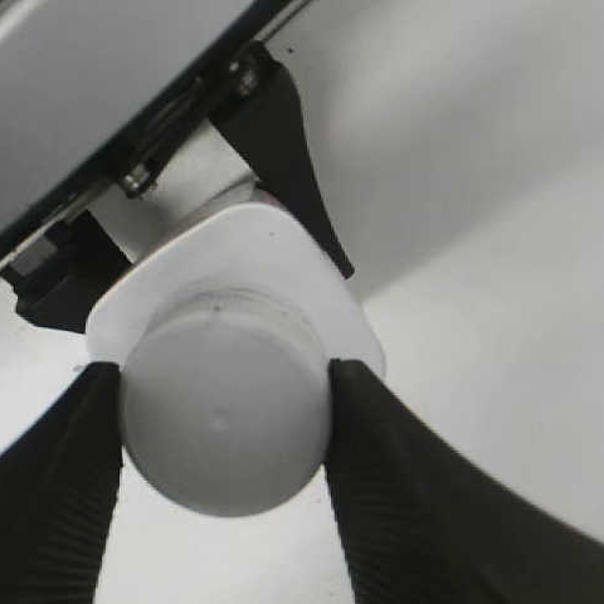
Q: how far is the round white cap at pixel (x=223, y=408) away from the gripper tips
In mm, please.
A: 15 millimetres.
